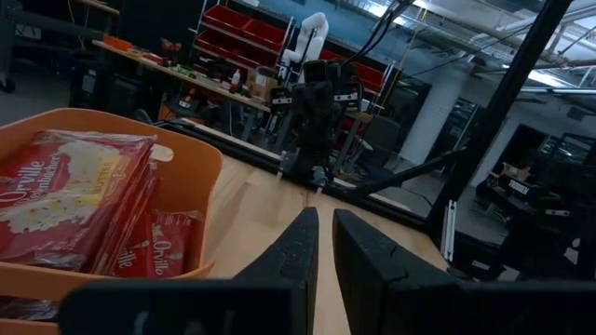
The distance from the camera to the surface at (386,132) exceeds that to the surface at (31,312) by 3.0 metres.
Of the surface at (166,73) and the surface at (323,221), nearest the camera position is the surface at (323,221).
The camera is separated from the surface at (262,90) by 2.8 metres.
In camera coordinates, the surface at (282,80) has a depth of 2.6 metres.
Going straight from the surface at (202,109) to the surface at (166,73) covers 0.4 metres.
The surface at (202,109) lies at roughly 2.7 metres from the camera.
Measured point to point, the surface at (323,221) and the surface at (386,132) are 2.8 metres apart.
